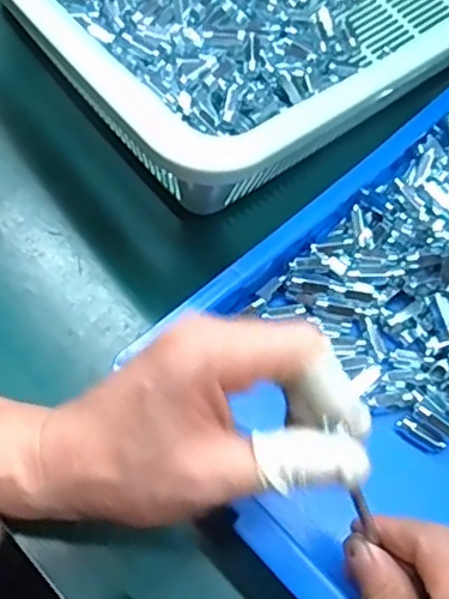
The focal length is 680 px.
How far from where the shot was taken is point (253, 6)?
1.569ft

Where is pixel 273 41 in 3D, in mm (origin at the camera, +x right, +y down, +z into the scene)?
(33, -177, 467)

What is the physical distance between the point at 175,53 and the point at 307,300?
0.614 ft

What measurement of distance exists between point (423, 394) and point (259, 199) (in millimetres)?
163

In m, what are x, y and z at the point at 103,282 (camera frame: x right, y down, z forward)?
(-0.075, -0.010, 0.417)

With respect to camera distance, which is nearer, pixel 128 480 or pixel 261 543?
pixel 128 480

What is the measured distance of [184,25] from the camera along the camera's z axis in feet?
1.534

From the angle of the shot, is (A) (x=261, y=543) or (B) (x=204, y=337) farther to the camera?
(A) (x=261, y=543)

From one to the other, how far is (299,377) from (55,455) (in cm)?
10.3

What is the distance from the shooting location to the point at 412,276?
41.7cm

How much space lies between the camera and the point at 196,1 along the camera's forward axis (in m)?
0.468

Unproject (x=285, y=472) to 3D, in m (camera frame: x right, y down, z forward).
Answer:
(0.023, 0.066, 0.257)

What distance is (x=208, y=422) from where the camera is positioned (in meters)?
0.255

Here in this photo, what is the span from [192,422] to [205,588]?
0.148 meters

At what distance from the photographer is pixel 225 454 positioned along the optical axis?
25.7 cm

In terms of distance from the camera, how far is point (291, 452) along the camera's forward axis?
0.850 ft

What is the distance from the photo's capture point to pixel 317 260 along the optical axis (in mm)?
415

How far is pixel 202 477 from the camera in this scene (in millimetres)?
258

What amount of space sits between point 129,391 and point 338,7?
0.387 m

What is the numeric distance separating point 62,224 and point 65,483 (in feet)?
0.684
